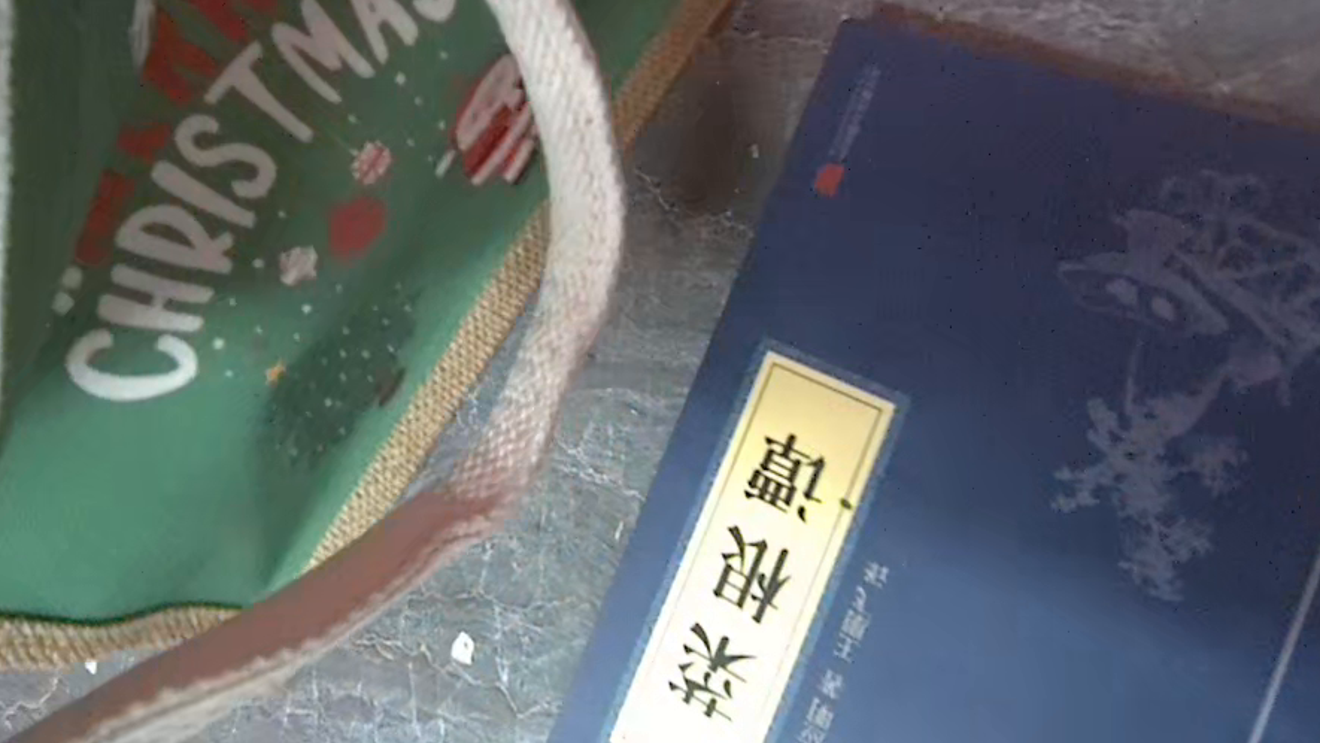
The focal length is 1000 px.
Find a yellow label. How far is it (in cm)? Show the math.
Pixel: (794, 475)
Edges: (679, 558), (817, 614)
Size in pixels = sqrt((817 - 679)^2 + (614 - 558)^2) = 149 px
Physical size: about 3.4 cm
Distance from the camera = focal length * physical size / size in pixels = 1000 * 3.4 / 149 = 22.8 cm
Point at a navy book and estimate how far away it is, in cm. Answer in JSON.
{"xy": [1012, 543], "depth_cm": 21.4}
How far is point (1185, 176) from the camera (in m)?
0.218
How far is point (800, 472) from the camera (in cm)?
23.9
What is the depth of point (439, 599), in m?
0.279
